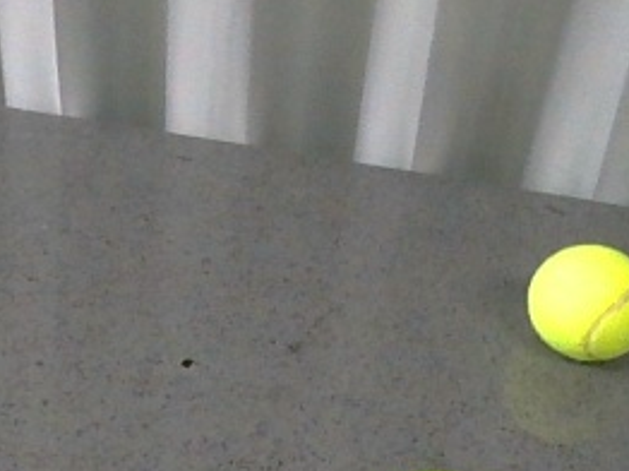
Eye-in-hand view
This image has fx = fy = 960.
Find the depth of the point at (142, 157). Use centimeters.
I'd estimate 73.8 centimeters.
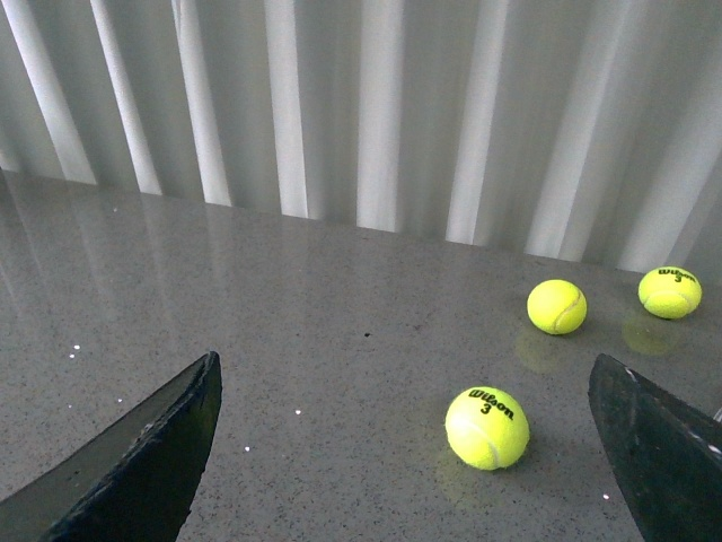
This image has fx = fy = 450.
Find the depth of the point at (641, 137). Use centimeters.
I'd estimate 60.1 centimeters.
